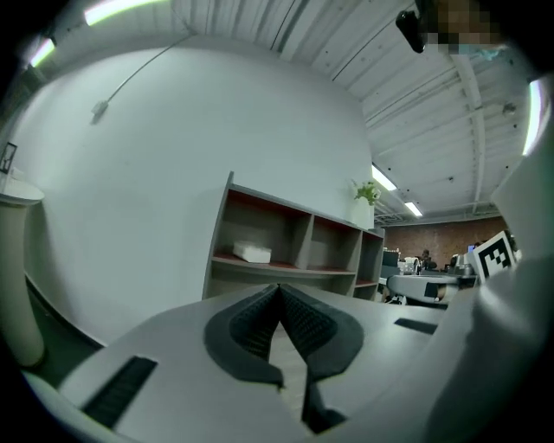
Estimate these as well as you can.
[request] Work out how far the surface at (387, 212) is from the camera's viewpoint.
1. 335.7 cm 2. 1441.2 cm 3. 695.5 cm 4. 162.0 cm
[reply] 1. 335.7 cm
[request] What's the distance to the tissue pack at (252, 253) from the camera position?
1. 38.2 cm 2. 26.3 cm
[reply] 1. 38.2 cm
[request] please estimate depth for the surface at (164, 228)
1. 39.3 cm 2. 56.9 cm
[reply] 1. 39.3 cm
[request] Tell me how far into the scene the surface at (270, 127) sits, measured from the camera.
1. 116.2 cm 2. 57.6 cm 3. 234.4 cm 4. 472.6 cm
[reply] 2. 57.6 cm
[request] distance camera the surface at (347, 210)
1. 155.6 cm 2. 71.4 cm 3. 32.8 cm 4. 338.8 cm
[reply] 2. 71.4 cm
